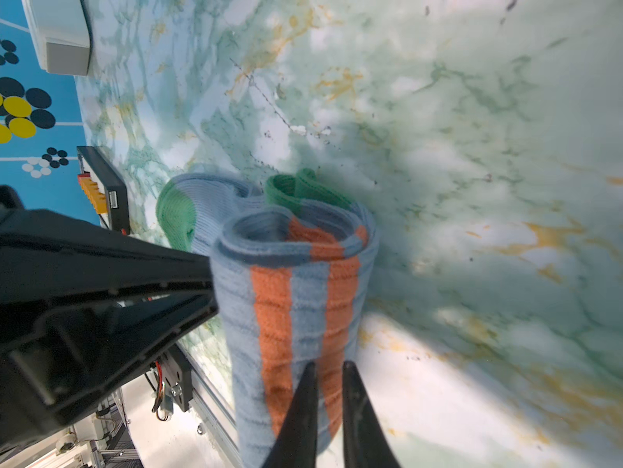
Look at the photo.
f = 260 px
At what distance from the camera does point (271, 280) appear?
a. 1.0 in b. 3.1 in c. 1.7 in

b

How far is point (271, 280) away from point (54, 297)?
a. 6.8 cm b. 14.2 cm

a

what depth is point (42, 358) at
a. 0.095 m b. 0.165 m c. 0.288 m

a

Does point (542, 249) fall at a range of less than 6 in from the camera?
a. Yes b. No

a

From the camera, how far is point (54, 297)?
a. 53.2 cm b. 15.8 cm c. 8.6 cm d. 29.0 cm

c

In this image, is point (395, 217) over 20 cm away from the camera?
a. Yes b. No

b

